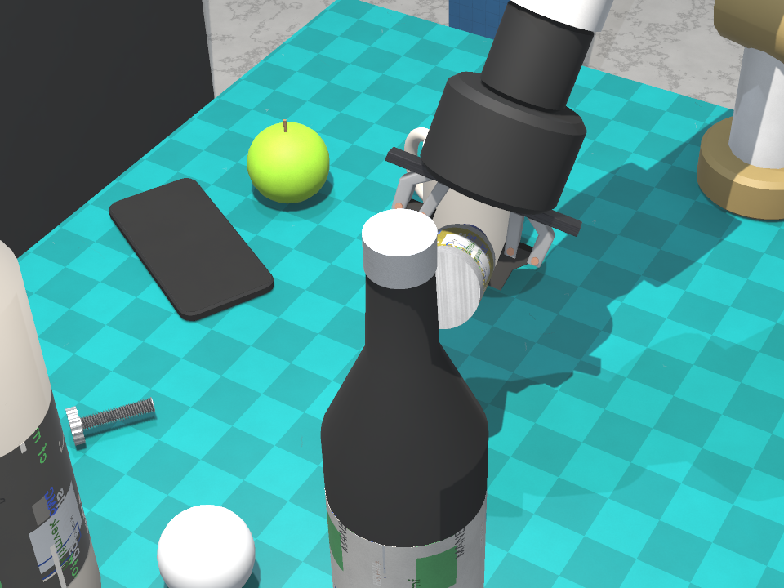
Comparing the ball located at (206, 550) with the bolt located at (104, 417), the object at greater depth is the bolt.
The surface at (24, 385) appears at a camera distance of 66.2 centimeters.
Ranking the surface at (389, 346) and the surface at (743, 87) by depth, the farther comes out as the surface at (743, 87).
